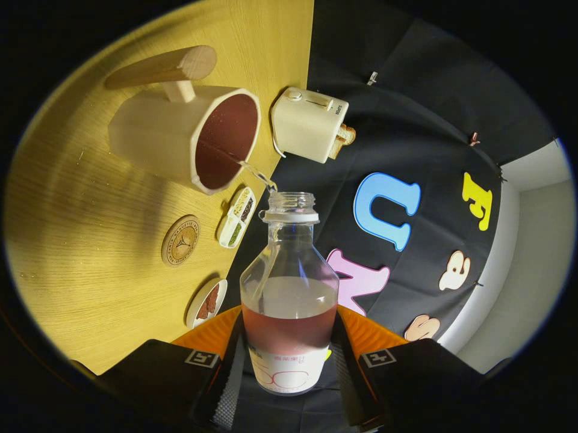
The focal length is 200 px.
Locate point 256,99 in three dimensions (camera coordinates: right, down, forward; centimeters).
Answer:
(-2.2, -8.9, 10.7)

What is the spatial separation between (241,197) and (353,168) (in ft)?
1.772

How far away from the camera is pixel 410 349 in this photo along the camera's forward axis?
0.057 meters

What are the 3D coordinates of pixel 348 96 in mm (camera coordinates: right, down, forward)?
(303, -719, 808)

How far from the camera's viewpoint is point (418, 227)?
74.6 centimetres

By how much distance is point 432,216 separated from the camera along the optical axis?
75.5 centimetres

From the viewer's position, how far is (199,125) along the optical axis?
72mm

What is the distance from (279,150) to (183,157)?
0.549 m

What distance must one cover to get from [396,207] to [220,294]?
750mm

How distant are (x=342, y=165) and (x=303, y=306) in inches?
30.11

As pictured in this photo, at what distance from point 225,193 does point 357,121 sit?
0.783m

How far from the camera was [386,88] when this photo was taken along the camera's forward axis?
30.26 inches

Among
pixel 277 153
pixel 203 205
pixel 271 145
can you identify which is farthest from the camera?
pixel 277 153

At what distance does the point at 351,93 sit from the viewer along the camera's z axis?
2.644 feet

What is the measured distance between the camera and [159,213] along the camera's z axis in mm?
196

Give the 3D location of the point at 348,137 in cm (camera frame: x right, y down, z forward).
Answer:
(16.3, -25.4, 49.1)

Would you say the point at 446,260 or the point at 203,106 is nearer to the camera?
the point at 203,106

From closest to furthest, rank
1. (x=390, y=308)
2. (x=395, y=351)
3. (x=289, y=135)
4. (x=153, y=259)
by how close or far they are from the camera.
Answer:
1. (x=395, y=351)
2. (x=153, y=259)
3. (x=289, y=135)
4. (x=390, y=308)

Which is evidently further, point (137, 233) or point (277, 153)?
point (277, 153)

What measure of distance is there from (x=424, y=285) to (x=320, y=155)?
82.2cm

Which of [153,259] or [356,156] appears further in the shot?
[356,156]

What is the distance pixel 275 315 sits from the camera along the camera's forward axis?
0.091 m

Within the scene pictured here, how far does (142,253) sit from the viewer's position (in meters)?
0.178
